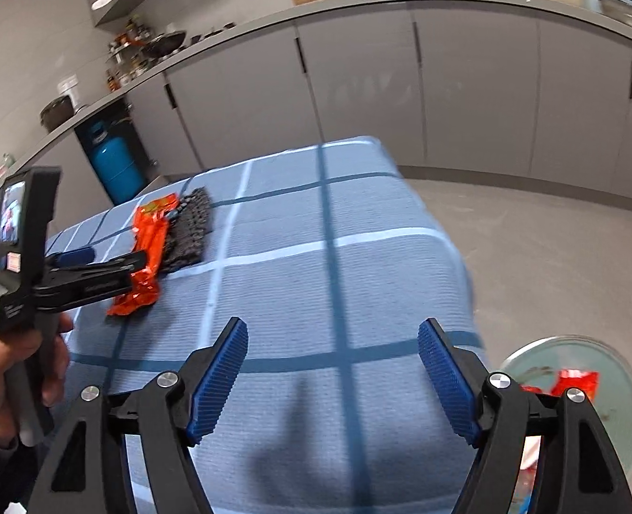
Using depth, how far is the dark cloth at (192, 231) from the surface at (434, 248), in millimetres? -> distance from the dark cloth at (192, 231) to the surface at (434, 248) is roughly 235 millimetres
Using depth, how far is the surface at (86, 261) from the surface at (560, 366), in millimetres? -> distance from the surface at (86, 261) to the surface at (560, 366) is roughly 534 millimetres
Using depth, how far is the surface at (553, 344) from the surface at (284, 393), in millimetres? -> distance from the surface at (553, 344) to the surface at (284, 393) is roughly 255 millimetres
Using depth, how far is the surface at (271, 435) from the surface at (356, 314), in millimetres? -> distance from the surface at (271, 435) to the surface at (356, 314) is roughly 98 millimetres
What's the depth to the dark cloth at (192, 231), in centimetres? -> The estimated depth of the dark cloth at (192, 231) from the camera is 28.6 centimetres.
